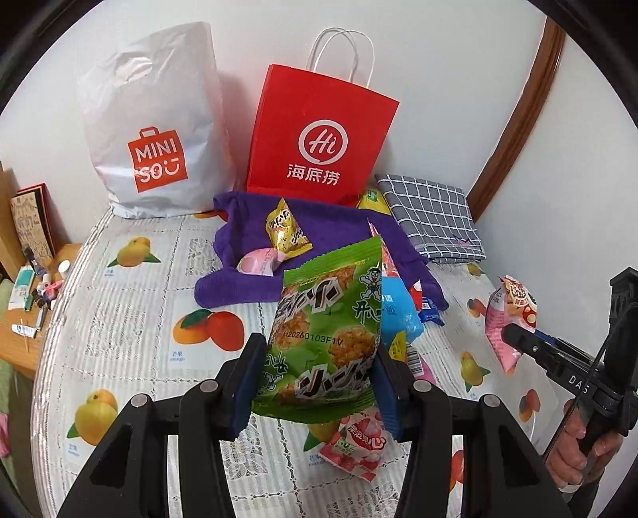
Is there a small pink packet in view? Answer yes or no.
=> yes
If I drew a straight line from the white Miniso bag near (156,127) to point (332,207), how long would it be (centimeters)?
=> about 34.4 cm
For this image, determine the depth of the red paper bag. Report lengths in centimeters.
=> about 36.0 cm
Who's farther from the camera here, point (320,446) or the yellow packet near (285,231)?
=> the yellow packet near (285,231)
